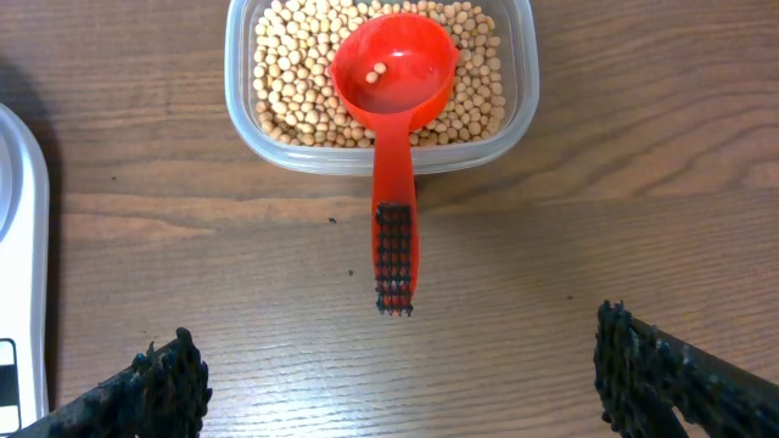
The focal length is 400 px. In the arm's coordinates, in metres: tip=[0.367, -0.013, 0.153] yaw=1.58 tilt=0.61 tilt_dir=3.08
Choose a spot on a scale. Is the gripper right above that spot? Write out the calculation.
Scale: at (22, 164)
Spot straight below the gripper: (374, 317)
Offset right in the picture ≈ -0.212 m
Offset up in the picture ≈ 0.089 m
Picture right, in the arm's axes = (cos(yaw), sin(yaw)) = (cos(1.58), sin(1.58)) = (-0.009, 1.000)
Picture up, in the arm's axes = (-sin(yaw), cos(yaw)) = (-1.000, -0.009)
Move = offset right × picture right + offset up × picture up = -0.212 × (-0.009, 1.000) + 0.089 × (-1.000, -0.009) = (-0.087, -0.213) m
Target = tip + move = (0.367, -0.013) + (-0.087, -0.213) = (0.280, -0.226) m
Length of the move = √((-0.087)² + (-0.213)²) = 0.230 m
Lined up (within 0.02 m)? 0.230 ≥ 0.02, so no
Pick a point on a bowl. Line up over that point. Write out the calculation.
Bowl: at (453, 157)
Spot straight below the gripper: (374, 317)
Offset right in the picture ≈ 0.038 m
Offset up in the picture ≈ 0.083 m
Picture right, in the arm's axes = (cos(yaw), sin(yaw)) = (cos(1.58), sin(1.58)) = (-0.009, 1.000)
Picture up, in the arm's axes = (-sin(yaw), cos(yaw)) = (-1.000, -0.009)
Move = offset right × picture right + offset up × picture up = 0.038 × (-0.009, 1.000) + 0.083 × (-1.000, -0.009) = (-0.083, 0.037) m
Target = tip + move = (0.367, -0.013) + (-0.083, 0.037) = (0.284, 0.024) m
Length of the move = √((-0.083)² + 0.037²) = 0.091 m
Lined up already (within 0.02 m)? 0.091 ≥ 0.02, so no
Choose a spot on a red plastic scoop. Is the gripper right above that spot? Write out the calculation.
Red plastic scoop: at (387, 104)
Spot straight below the gripper: (374, 317)
Offset right in the picture ≈ 0.005 m
Offset up in the picture ≈ 0.123 m
Picture right, in the arm's axes = (cos(yaw), sin(yaw)) = (cos(1.58), sin(1.58)) = (-0.009, 1.000)
Picture up, in the arm's axes = (-sin(yaw), cos(yaw)) = (-1.000, -0.009)
Move = offset right × picture right + offset up × picture up = 0.005 × (-0.009, 1.000) + 0.123 × (-1.000, -0.009) = (-0.123, 0.004) m
Target = tip + move = (0.367, -0.013) + (-0.123, 0.004) = (0.244, -0.009) m
Length of the move = √((-0.123)² + 0.004²) = 0.123 m
Lined up (within 0.02 m)? 0.123 ≥ 0.02, so no
